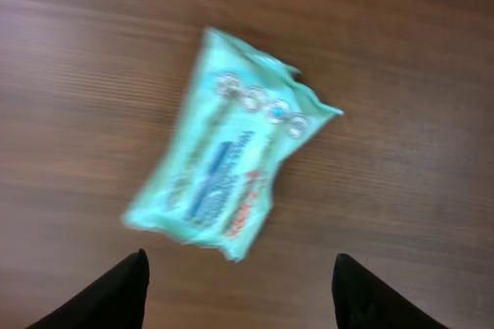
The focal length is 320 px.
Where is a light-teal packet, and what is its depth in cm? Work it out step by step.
Pixel: (253, 113)
Edges: (196, 243), (278, 60)
Size in pixels = √((278 - 196)² + (243 - 60)²) = 201 px
Physical size ≈ 11.7 cm
Distance = focal length × physical size / size in pixels = 320 × 11.7 / 201 = 18.6 cm
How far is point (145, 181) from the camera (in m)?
0.206
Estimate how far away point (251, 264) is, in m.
0.229
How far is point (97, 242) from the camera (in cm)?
21.6
